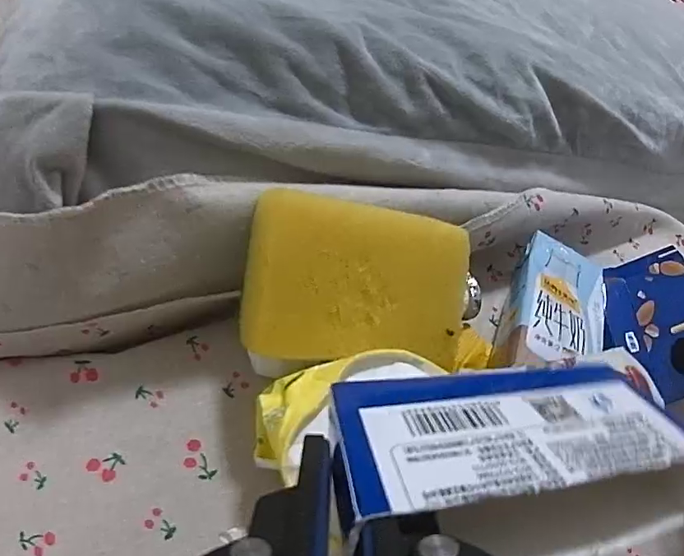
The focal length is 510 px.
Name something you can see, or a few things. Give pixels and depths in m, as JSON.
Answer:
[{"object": "yellow sponge", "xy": [348, 279], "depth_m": 0.183}, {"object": "grey blanket", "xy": [364, 40], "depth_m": 0.225}, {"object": "barcode", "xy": [457, 419], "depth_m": 0.116}]

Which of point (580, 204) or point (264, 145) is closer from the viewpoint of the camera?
point (264, 145)

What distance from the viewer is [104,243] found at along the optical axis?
17.9 centimetres

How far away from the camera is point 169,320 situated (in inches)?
8.56

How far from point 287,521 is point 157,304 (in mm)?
141

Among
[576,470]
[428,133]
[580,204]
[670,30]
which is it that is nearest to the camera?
[576,470]

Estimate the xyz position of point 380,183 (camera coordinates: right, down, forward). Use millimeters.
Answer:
(18, -45, 240)

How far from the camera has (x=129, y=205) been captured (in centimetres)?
17.9

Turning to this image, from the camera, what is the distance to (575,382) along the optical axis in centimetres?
13.0

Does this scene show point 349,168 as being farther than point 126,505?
Yes

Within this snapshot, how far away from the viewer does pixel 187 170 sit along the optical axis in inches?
7.40

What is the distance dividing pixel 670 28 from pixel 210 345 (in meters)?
0.852

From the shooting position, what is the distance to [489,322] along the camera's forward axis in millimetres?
277

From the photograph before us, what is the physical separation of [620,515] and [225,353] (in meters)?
0.182

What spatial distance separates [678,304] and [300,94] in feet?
0.830

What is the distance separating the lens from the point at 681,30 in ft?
2.175

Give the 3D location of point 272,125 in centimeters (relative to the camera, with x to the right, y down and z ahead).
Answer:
(-2.9, -6.4, 20.3)

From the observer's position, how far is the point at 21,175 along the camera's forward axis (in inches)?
6.11
